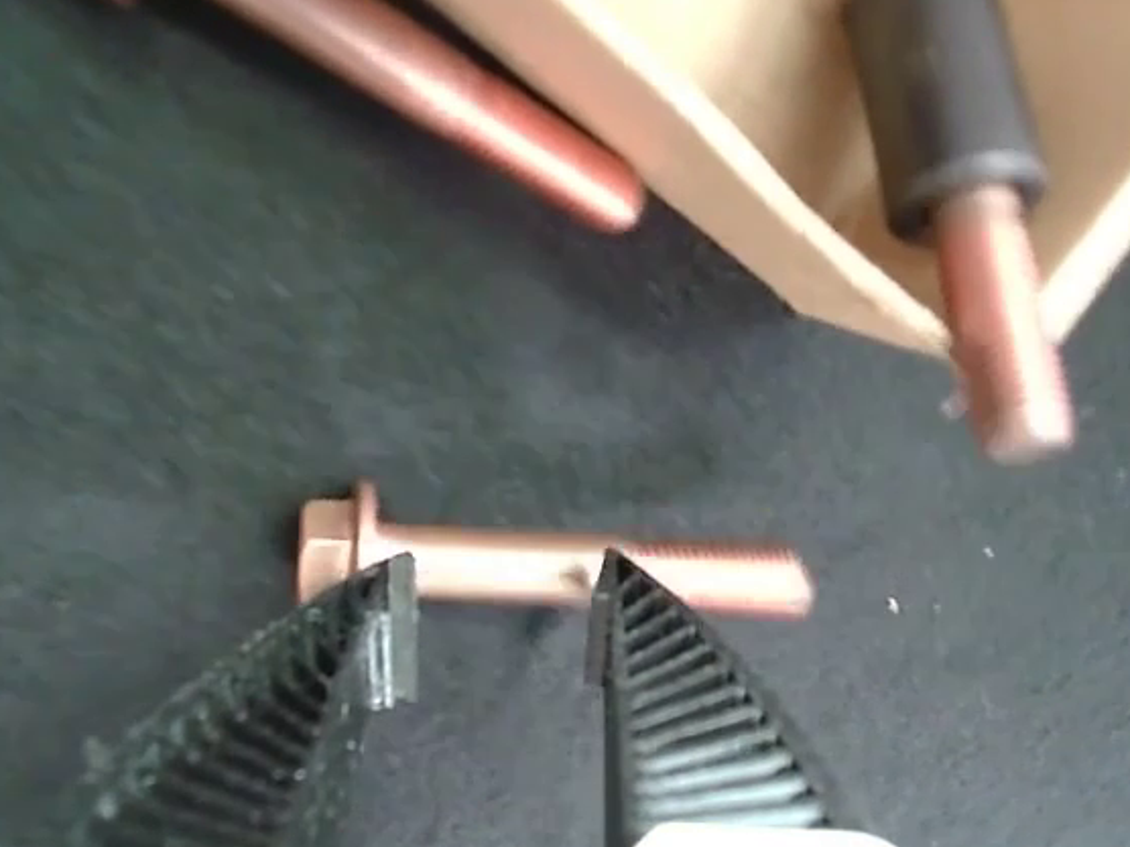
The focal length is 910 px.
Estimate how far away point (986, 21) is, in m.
0.121
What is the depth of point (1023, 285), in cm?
11.2
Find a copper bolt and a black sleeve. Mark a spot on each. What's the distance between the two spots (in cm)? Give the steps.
Copper bolt: at (555, 569), depth ≈ 13.7 cm
Black sleeve: at (942, 80), depth ≈ 12.0 cm
Gap in the image plane ≈ 8.2 cm
Depth gap = 13.7 - 12.0 = 1.7 cm
Total distance = sqrt(gap in the image plane^2 + depth gap^2) = sqrt(8.2^2 + 1.7^2) = 8.4 cm
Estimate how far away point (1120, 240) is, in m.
0.118
